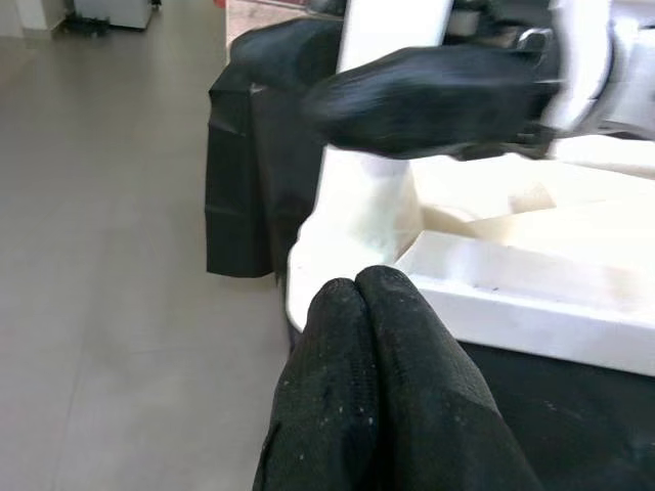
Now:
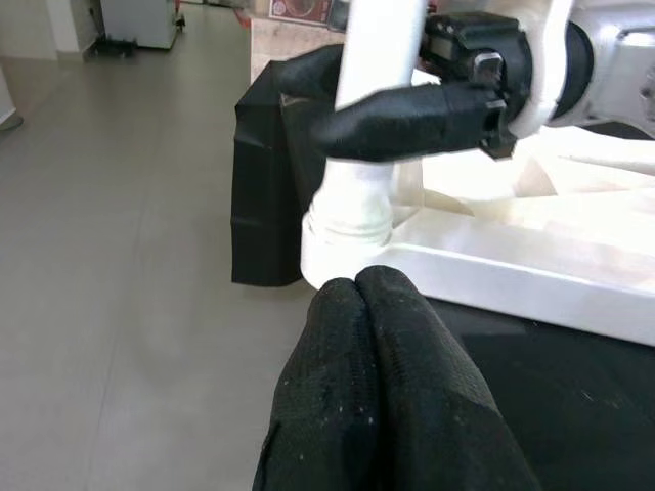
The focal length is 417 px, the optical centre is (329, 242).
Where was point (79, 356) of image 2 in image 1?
[46, 349]
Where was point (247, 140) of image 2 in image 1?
[221, 125]
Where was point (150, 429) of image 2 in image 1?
[121, 423]
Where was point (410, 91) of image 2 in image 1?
moved
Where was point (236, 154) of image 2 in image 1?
[210, 140]
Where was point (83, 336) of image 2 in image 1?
[50, 327]
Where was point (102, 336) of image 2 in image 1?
[71, 327]
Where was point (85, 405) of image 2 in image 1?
[52, 399]
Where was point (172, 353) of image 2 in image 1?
[144, 345]
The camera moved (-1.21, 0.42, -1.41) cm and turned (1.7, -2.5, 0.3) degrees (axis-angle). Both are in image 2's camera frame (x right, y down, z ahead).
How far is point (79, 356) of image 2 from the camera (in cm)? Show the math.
In image 1: (46, 349)
Lens distortion: small
Corrected for the turn = (46, 349) rotated by (-1.7, 2.5, -0.3) degrees = (70, 361)
Shift in x = 70 - 79 = -9 px, too small to triangulate
Estimated depth ≈ 92.1 cm
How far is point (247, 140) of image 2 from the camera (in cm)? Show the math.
In image 1: (221, 125)
Lens distortion: small
Corrected for the turn = (221, 125) rotated by (-1.7, 2.5, -0.3) degrees = (240, 140)
Shift in x = 240 - 247 = -7 px, too small to triangulate
Estimated depth ≈ 80.4 cm
